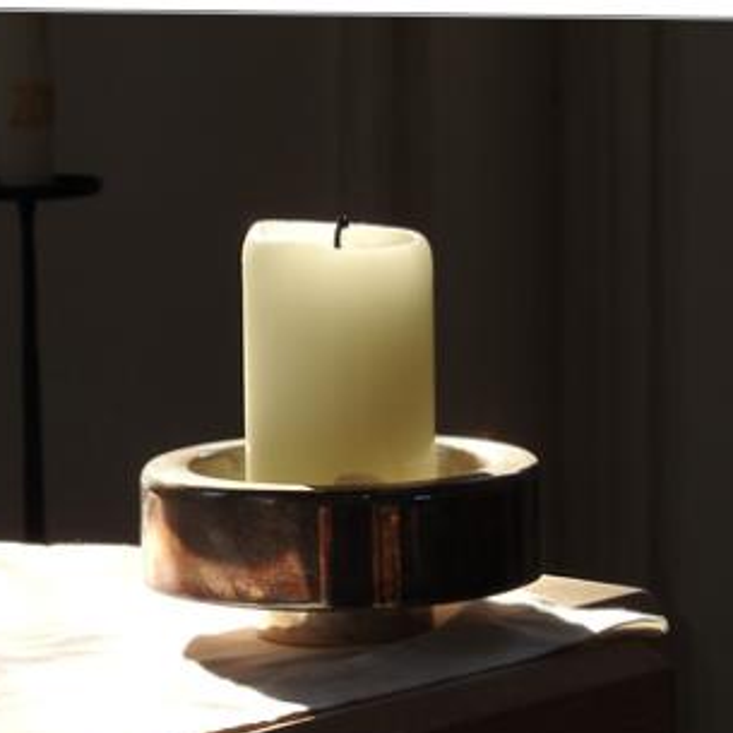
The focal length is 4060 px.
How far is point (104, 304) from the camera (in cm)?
189.0
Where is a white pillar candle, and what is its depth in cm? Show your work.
Location: (337, 354)
Endpoints: (330, 222), (344, 481)
Size in the image = sqrt((344 - 330)^2 + (481 - 222)^2) = 259 px
Actual size ≈ 10.9 cm
Distance from the camera = focal length * actual size / size in the image = 4060 * 10.9 / 259 = 170.9 cm
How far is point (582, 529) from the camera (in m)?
1.920
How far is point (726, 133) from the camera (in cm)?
195.5
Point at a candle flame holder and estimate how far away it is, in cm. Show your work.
Location: (342, 541)
Endpoints: (145, 541), (539, 541)
Size in the image = 539 - 145 = 394 px
Actual size ≈ 16.3 cm
Distance from the camera = focal length * actual size / size in the image = 4060 * 16.3 / 394 = 168.0 cm
